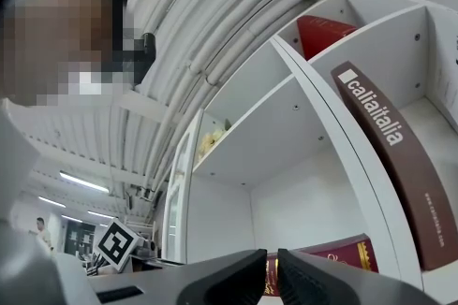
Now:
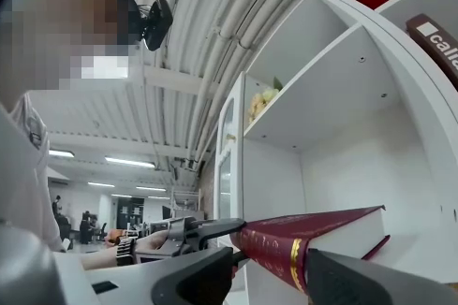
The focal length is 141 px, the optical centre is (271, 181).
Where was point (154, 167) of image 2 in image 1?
[108, 191]
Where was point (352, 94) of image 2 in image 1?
[290, 138]
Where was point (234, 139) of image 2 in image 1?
[183, 175]
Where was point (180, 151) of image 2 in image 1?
[137, 178]
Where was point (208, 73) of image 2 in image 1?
[174, 103]
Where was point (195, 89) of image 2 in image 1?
[159, 116]
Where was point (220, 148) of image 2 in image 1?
[172, 181]
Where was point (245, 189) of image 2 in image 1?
[190, 226]
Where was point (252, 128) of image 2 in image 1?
[200, 166]
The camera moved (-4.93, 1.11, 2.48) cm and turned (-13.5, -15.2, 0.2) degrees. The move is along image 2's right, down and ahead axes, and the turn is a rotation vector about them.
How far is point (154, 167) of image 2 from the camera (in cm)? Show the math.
Match in image 1: (108, 191)
Lens distortion: too large to triangulate
Depth ≈ 298.1 cm
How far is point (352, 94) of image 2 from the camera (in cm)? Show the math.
Match in image 1: (290, 138)
Lens distortion: too large to triangulate
Depth ≈ 25.7 cm
